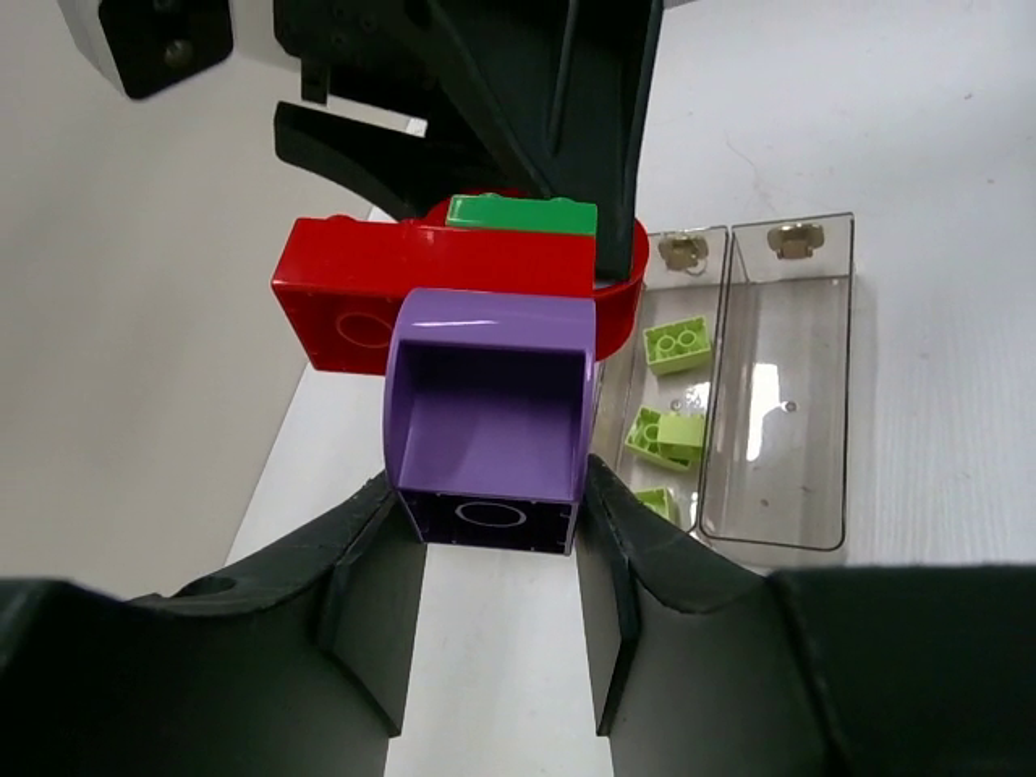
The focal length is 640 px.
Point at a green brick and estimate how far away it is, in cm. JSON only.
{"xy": [522, 214], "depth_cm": 13.3}
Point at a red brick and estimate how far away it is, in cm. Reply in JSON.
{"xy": [365, 301], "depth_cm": 12.7}
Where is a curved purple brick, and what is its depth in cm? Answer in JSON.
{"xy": [484, 413], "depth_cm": 11.3}
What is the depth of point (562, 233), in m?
0.128
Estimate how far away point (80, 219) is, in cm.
49.0
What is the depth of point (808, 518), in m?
0.403
